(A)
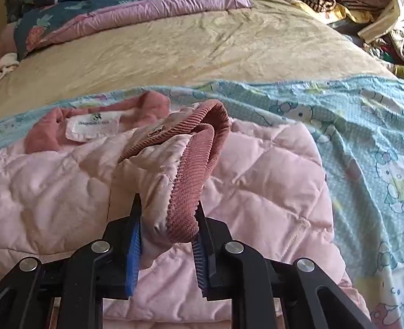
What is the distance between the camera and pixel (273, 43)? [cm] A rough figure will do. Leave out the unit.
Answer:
57
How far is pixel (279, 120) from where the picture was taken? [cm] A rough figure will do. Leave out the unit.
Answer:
34
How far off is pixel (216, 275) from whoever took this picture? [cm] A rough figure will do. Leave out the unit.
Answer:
7
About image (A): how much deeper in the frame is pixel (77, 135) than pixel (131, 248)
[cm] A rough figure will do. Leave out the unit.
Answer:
24
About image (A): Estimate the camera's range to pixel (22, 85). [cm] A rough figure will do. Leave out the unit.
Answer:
60
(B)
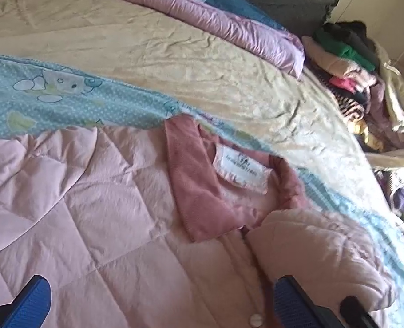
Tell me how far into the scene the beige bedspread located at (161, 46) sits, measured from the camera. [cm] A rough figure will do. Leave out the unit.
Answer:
65
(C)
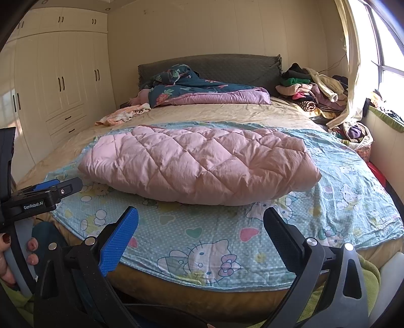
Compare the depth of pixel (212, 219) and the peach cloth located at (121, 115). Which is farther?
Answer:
peach cloth located at (121, 115)
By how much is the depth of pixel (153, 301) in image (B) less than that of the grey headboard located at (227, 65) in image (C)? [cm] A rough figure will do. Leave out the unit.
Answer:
162
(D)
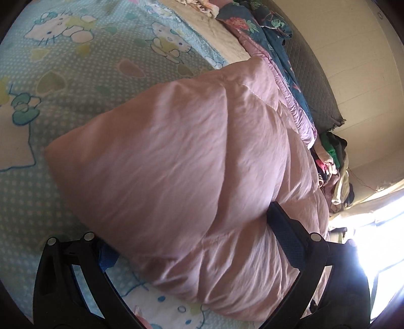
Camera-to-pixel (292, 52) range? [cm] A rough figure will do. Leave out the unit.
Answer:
117
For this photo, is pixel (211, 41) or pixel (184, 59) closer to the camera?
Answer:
pixel (184, 59)
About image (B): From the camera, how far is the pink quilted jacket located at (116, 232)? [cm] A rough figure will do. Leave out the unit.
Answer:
22
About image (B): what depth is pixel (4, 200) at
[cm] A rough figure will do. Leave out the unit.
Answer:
18
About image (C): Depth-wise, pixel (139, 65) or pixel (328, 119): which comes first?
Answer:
pixel (328, 119)
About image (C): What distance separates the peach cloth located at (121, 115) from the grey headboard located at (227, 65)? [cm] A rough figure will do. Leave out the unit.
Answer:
156
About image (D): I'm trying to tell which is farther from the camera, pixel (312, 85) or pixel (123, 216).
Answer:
pixel (312, 85)
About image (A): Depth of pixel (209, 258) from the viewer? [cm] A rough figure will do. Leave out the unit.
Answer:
8
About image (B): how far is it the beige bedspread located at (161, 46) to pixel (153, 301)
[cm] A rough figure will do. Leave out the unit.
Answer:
62
